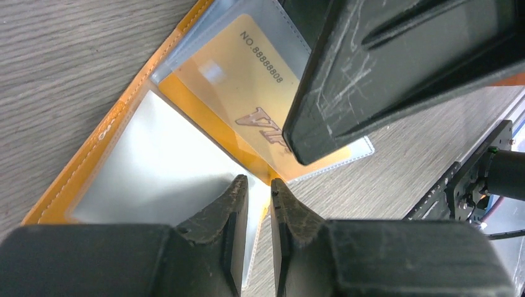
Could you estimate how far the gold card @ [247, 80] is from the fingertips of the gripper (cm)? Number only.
5.7
